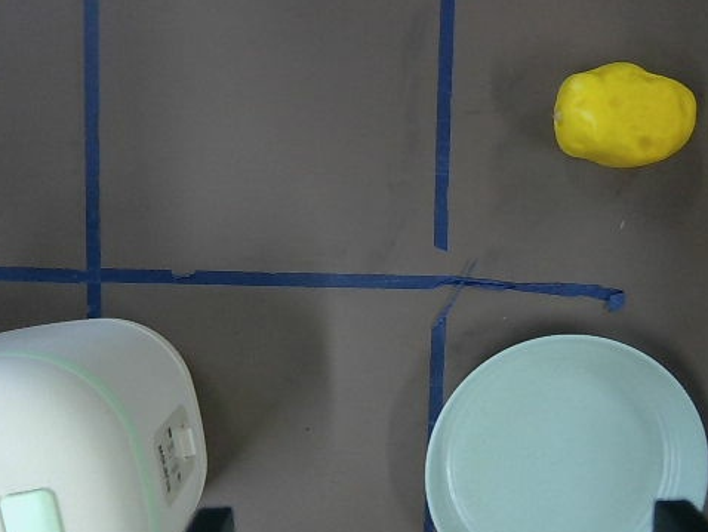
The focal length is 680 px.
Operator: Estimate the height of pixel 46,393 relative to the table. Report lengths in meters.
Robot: 0.173 m.
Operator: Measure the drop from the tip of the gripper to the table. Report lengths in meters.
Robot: 0.335 m.
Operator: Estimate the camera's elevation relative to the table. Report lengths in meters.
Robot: 0.488 m.
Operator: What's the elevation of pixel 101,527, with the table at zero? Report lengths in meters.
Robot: 0.180 m.
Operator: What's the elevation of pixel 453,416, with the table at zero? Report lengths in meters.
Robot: 0.016 m.
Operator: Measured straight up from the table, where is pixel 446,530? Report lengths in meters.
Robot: 0.023 m.
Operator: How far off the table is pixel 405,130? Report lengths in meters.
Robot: 0.000 m.
